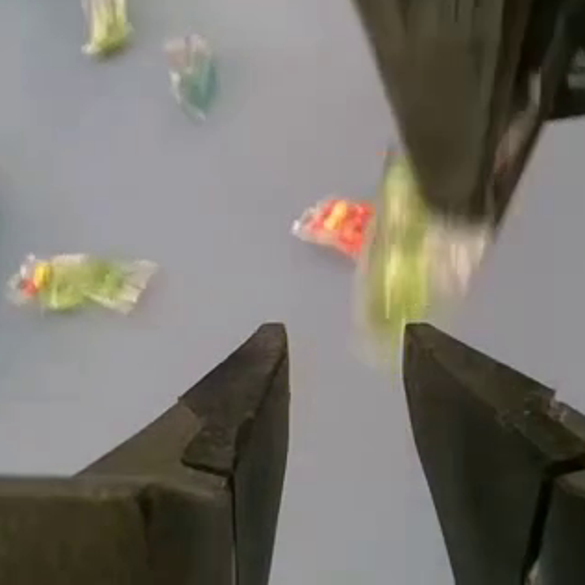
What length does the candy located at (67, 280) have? It measures roughly 75 millimetres.
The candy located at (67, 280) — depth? Estimated at 327 millimetres.
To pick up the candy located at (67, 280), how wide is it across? Somewhere near 28 millimetres.
